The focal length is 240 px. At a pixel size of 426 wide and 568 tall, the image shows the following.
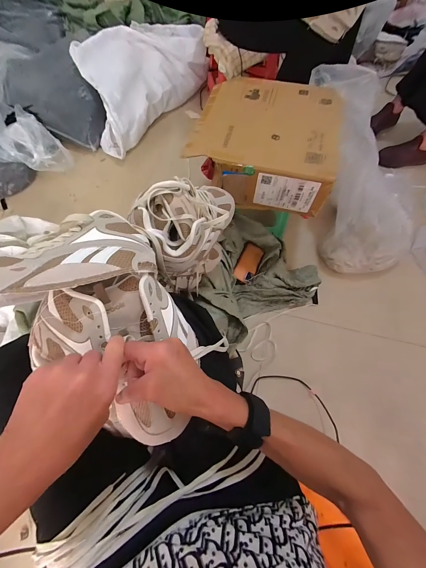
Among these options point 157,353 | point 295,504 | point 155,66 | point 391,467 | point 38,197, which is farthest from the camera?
point 155,66

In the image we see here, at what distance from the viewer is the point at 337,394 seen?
80.8 cm

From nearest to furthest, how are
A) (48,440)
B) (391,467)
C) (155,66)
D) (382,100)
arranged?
(48,440) → (391,467) → (155,66) → (382,100)

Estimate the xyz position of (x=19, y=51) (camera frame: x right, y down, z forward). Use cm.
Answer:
(-91.2, -109.3, 111.0)

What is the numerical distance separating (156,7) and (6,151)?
1.212 meters

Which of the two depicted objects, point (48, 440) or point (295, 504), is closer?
point (48, 440)

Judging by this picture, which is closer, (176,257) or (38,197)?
(176,257)

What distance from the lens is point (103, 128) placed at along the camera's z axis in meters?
1.076

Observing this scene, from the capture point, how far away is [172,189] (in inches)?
15.03

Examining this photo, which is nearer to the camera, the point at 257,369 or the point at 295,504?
the point at 295,504

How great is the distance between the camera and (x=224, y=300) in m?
0.591

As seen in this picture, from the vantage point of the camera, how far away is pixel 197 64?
1.154 metres

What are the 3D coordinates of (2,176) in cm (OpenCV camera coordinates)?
(-86.0, -44.1, 96.3)

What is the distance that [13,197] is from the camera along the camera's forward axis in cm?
99.1

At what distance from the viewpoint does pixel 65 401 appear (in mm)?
174

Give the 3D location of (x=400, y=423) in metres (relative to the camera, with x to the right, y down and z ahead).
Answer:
(0.537, 0.401, 0.677)

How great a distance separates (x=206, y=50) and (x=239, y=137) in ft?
3.017

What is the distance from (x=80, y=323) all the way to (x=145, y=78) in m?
1.362

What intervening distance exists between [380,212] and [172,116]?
1.069 meters

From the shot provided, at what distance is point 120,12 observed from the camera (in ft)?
4.238

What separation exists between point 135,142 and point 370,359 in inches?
50.01

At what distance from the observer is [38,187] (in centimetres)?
102.3

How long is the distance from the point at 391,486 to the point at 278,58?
1697 millimetres
